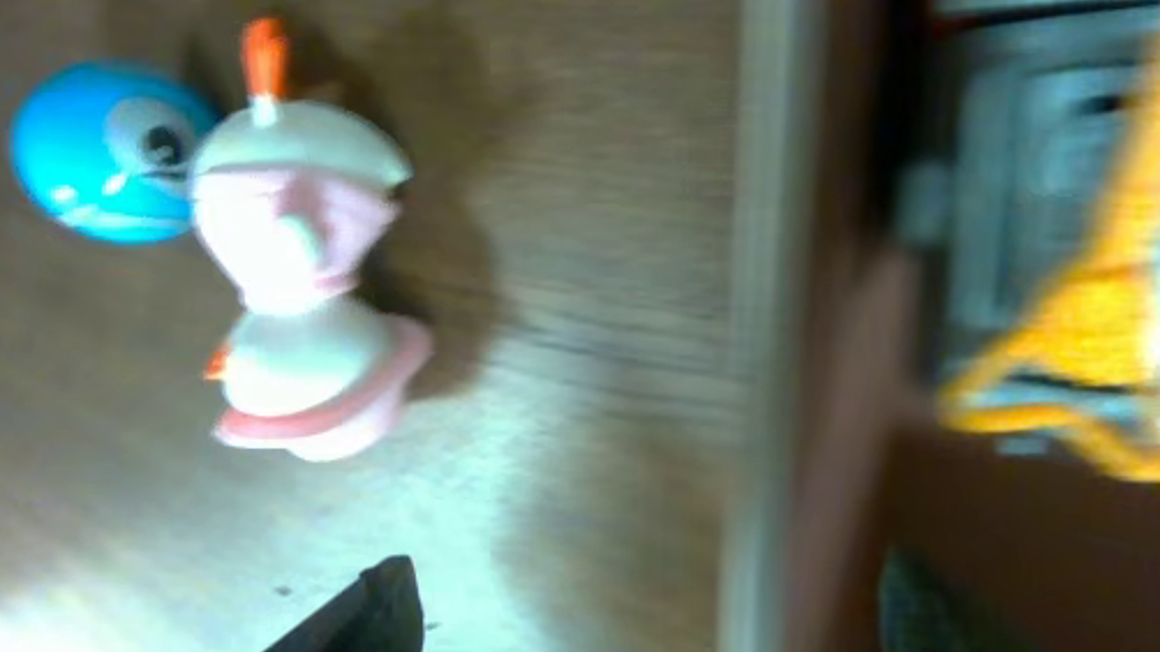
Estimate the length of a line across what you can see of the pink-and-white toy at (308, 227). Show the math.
Physical size ≈ 10.6 cm
Endpoints: (298, 102), (327, 459)
Size in pixels = √((327 − 298)² + (459 − 102)²) = 358 px
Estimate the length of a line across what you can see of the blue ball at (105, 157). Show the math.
Physical size ≈ 5.8 cm
Endpoints: (86, 235), (129, 65)
Size in pixels = √((129 − 86)² + (235 − 65)²) = 175 px
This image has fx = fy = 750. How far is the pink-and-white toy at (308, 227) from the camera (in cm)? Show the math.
Depth = focal length × physical size / size in pixels = 750 × 10.6 / 358 = 22.2 cm
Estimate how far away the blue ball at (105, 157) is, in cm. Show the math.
Depth = focal length × physical size / size in pixels = 750 × 5.8 / 175 = 24.9 cm
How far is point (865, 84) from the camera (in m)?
0.158
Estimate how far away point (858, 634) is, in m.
0.193
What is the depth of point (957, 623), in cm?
7.3
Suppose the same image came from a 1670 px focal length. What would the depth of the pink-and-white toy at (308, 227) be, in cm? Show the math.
Depth = focal length × physical size / size in pixels = 1670 × 10.6 / 358 = 49.4 cm
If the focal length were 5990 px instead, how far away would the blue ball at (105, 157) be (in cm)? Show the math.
Depth = focal length × physical size / size in pixels = 5990 × 5.8 / 175 = 198.5 cm
